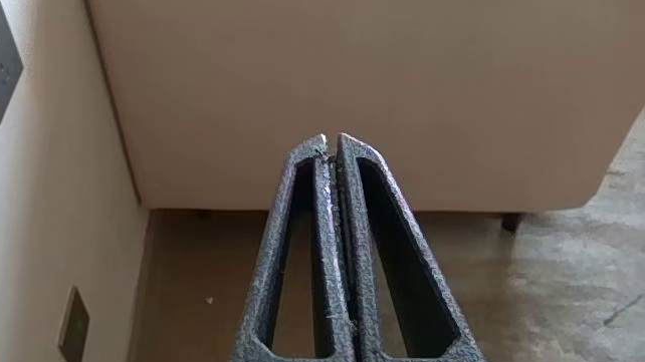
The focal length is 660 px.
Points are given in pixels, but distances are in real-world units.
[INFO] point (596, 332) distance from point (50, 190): 101.9 centimeters.
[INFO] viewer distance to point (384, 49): 95.1 centimeters.
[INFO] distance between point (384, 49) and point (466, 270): 56.7 centimeters.
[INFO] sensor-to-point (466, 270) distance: 133.3 centimeters.
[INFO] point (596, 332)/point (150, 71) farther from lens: Point (596, 332).
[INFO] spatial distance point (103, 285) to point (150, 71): 32.6 centimeters.
